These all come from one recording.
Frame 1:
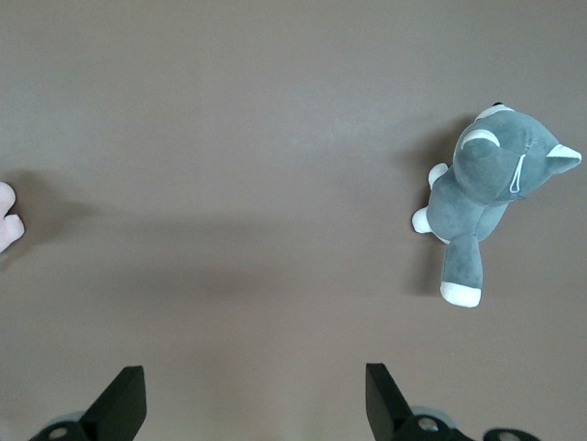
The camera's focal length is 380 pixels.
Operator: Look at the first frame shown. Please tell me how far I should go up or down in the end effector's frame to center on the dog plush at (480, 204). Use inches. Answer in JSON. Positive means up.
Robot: {"up_in": 2.4}
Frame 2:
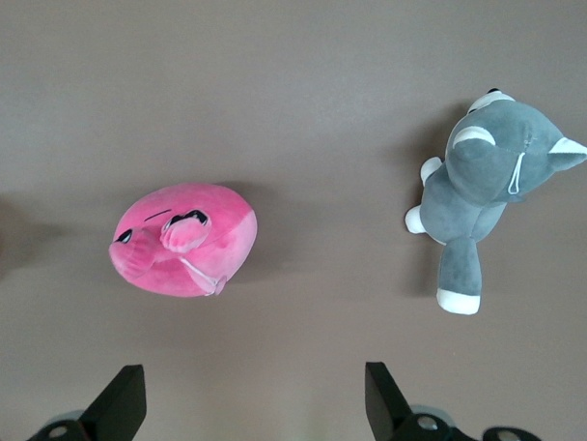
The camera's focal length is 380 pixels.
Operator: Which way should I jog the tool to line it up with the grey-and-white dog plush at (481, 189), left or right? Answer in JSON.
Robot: {"value": "right"}
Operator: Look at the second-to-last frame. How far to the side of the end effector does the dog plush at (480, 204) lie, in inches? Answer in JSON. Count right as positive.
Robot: {"right_in": 10.9}
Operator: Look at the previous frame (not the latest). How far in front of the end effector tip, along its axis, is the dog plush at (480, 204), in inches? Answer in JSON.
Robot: {"value_in": 13.1}
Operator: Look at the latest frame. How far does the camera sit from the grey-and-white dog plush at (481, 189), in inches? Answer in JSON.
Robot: {"value_in": 16.5}
